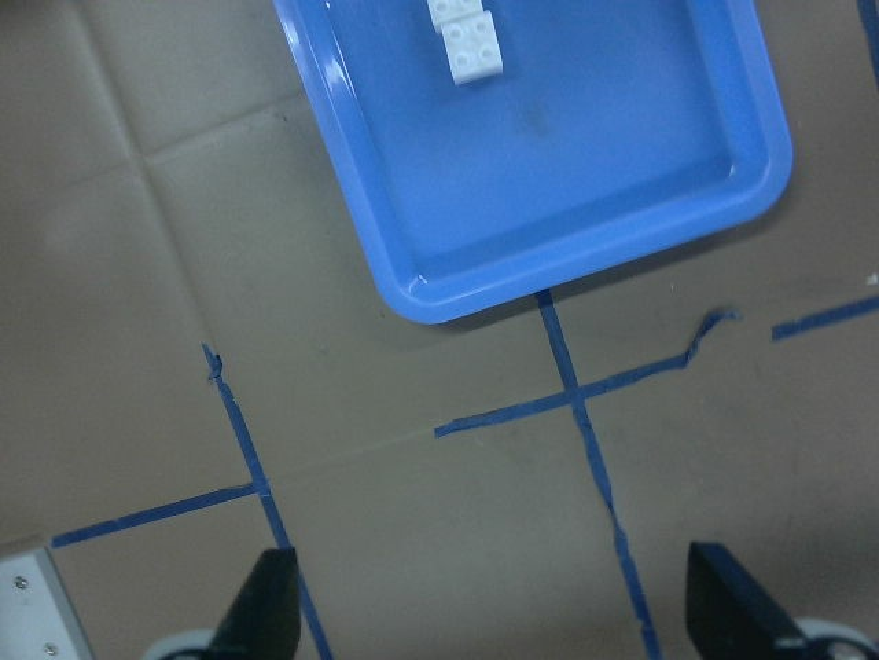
Along the gripper's pointing direction, the white block near <471, 37> lies ahead of the fingertips by 25.7 cm.
